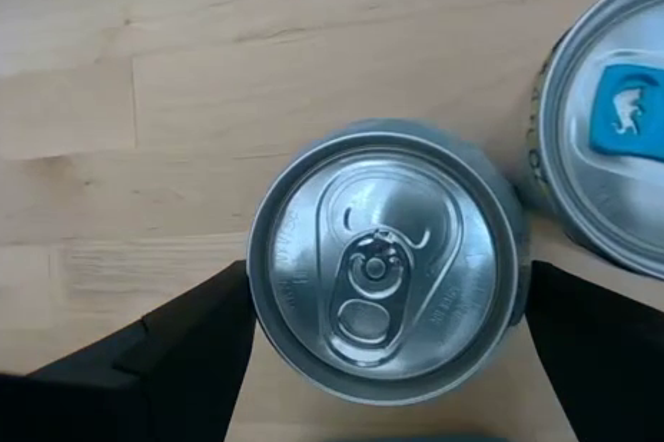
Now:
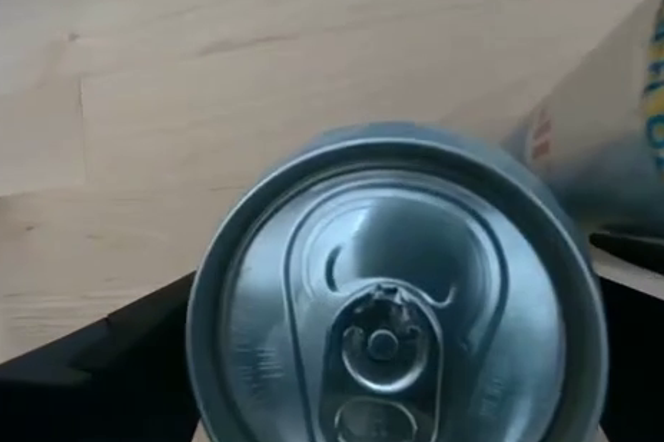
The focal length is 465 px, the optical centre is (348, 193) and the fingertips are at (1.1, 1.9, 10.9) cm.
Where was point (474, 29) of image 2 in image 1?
[471, 29]
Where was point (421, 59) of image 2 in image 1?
[424, 54]
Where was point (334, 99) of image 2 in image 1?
[348, 85]
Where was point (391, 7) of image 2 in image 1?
[400, 6]
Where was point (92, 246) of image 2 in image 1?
[139, 201]
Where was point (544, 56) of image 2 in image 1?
[530, 56]
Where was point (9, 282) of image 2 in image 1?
[69, 227]
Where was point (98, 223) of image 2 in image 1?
[144, 182]
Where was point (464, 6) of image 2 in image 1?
[464, 8]
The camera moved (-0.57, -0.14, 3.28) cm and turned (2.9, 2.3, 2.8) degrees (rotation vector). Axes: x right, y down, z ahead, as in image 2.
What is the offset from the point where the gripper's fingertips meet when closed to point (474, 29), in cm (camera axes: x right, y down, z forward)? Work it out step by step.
Match in image 1: (471, 29)
Lens distortion: small
With the camera's turn undone = (471, 29) rotated by (-2.9, -2.3, -2.8) degrees = (442, 51)
Shift in x = 442 - 474 = -32 px
Pixels from centre = 442 - 348 = 94 px
Depth = (focal length * move right - pixels from centre * move ahead) / shift = (465 * (-0.57) - 94 * 3.28) / (-32) = (-265.05 - 308.32) / (-32) = -573.37 / (-32) = 17.9 cm
Right of the camera = (x - centre x) * depth / focal length = (474 - 348) * 17.9 / 465 = 4.9 cm
Down from the camera = (y - centre y) * depth / focal length = (29 - 193) * 17.9 / 465 = -6.3 cm
From the fingertips = (right, down, depth) - fingertips = (4.9, -6.3, 17.9) - (1.1, 1.9, 10.9) = (3.8, -8.2, 7.0) cm
Is that point where the fingertips would close? no
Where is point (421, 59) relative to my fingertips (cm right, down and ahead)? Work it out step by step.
Match in image 1: (424, 54)
Lens distortion: small
With the camera's turn undone = (424, 54) rotated by (-2.9, -2.3, -2.8) degrees = (398, 77)
Shift in x = 398 - 421 = -23 px
Pixels from centre = 398 - 348 = 50 px
Depth = (focal length * move right - pixels from centre * move ahead) / shift = (465 * (-0.57) - 50 * 3.28) / (-23) = (-265.05 - 164) / (-23) = -429.05 / (-23) = 18.7 cm
Right of the camera = (x - centre x) * depth / focal length = (421 - 348) * 18.7 / 465 = 2.9 cm
Down from the camera = (y - centre y) * depth / focal length = (59 - 193) * 18.7 / 465 = -5.4 cm
From the fingertips = (right, down, depth) - fingertips = (2.9, -5.4, 18.7) - (1.1, 1.9, 10.9) = (1.8, -7.3, 7.8) cm
Is that point where the fingertips would close? no
